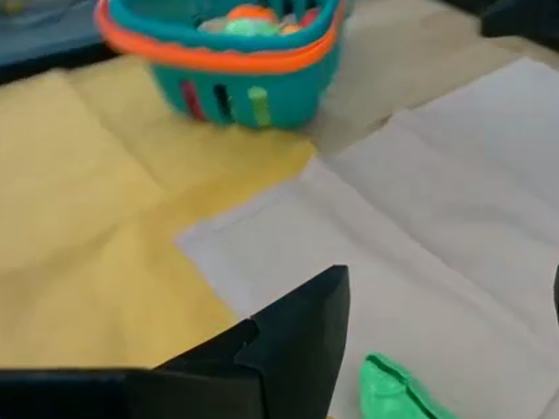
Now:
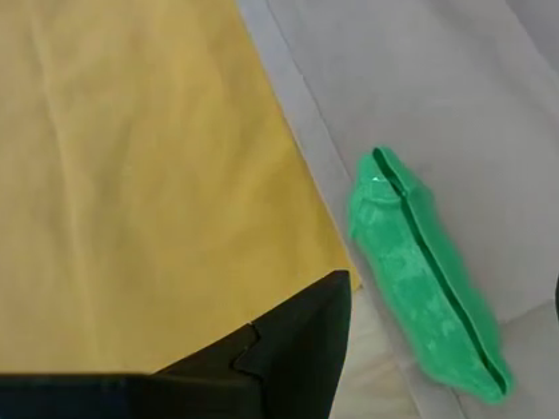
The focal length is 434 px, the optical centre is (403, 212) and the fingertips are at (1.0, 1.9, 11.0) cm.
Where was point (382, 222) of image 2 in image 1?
[394, 409]
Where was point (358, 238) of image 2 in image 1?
out of view
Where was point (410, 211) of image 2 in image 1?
[415, 395]
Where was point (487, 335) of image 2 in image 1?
out of view
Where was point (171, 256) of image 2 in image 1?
out of view
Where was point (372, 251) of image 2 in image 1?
out of view
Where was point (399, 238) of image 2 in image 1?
out of view
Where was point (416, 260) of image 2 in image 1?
out of view
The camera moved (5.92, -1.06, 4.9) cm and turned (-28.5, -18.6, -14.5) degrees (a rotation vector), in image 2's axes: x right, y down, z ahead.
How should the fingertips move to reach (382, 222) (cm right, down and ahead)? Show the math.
Same point in image 1: (394, 409)
Lens distortion: small
Corrected for the turn = (394, 409) rotated by (28.5, 18.6, 14.5) degrees = (514, 194)
Disparity in x = 514 − 382 = 132 px
Pixels from centre = 514 − 403 = 111 px
Depth = (focal length × move right − pixels from centre × move ahead) ÷ disparity = (434 × 5.92 − 111 × 4.9) ÷ 132 = (2569.28 − 543.9) ÷ 132 = 2025.38 ÷ 132 = 15.3 cm
Right of the camera = (x − centre x) × depth ÷ focal length = (382 − 403) × 15.3 ÷ 434 = -0.7 cm
Down from the camera = (y − centre y) × depth ÷ focal length = (222 − 212) × 15.3 ÷ 434 = 0.4 cm
From the fingertips = (right, down, depth) − fingertips = (-0.7, 0.4, 15.3) − (1.0, 1.9, 11.0) = (-1.7, -1.5, 4.3) cm
Is that point where the fingertips would close? no
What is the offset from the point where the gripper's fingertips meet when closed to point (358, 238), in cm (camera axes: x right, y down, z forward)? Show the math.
Same point in image 1: out of view, so can't triangulate
Depth by eye ≈ 16.0 cm
Right of the camera = (x − centre x) × depth ÷ focal length = (358 − 403) × 16.0 ÷ 434 = -1.7 cm
Down from the camera = (y − centre y) × depth ÷ focal length = (238 − 212) × 16.0 ÷ 434 = 1.0 cm
From the fingertips = (right, down, depth) − fingertips = (-1.7, 1.0, 16.0) − (1.0, 1.9, 11.0) = (-2.7, -0.9, 5.0) cm
Is that point where the fingertips would close? no
